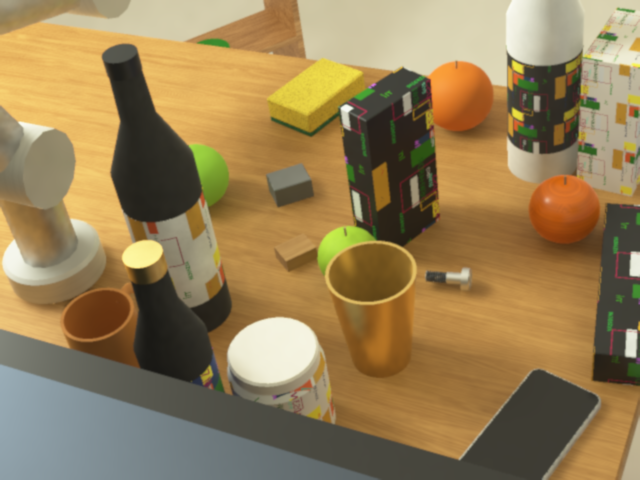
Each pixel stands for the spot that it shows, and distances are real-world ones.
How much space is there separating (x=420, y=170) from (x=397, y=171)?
0.036 m

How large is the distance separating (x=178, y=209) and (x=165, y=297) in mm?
156

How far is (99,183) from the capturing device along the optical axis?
123.2cm

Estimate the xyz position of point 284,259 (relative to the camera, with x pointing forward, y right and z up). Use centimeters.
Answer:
(106.8, -3.6, -2.0)

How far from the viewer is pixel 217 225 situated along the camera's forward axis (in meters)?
1.146

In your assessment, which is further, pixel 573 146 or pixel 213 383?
pixel 573 146

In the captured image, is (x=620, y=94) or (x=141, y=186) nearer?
(x=141, y=186)

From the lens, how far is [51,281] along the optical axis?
3.486ft

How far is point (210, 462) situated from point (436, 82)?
0.772 m

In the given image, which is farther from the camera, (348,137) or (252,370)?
(348,137)

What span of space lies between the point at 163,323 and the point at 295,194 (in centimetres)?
38.6

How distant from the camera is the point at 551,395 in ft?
2.966

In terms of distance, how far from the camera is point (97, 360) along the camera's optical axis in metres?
0.502

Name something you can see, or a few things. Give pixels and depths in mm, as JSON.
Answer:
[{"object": "block", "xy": [296, 252], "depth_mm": 1074}, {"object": "jar", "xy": [281, 368], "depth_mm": 844}]

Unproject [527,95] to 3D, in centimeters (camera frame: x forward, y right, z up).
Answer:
(106.1, 21.1, 14.7)

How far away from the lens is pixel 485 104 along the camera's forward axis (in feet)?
3.868

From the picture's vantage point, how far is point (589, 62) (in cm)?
101.6

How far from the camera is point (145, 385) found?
0.486 metres
